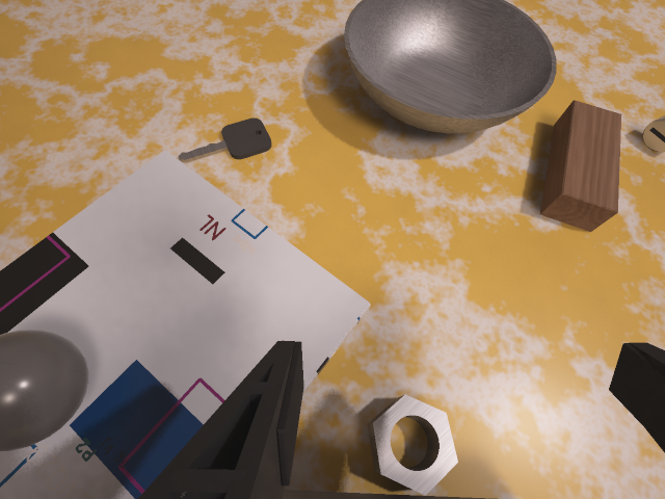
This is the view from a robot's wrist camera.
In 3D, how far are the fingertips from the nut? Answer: It measures 8.5 centimeters.
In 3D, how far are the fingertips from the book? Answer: It measures 14.0 centimeters.
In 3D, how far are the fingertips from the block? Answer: It measures 18.6 centimeters.
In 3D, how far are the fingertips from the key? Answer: It measures 19.7 centimeters.
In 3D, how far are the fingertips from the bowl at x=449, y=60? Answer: It measures 26.4 centimeters.
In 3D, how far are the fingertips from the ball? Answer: It measures 13.8 centimeters.
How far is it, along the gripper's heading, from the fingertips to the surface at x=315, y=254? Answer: It's 11.6 centimeters.
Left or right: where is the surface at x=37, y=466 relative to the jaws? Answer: Should be left.
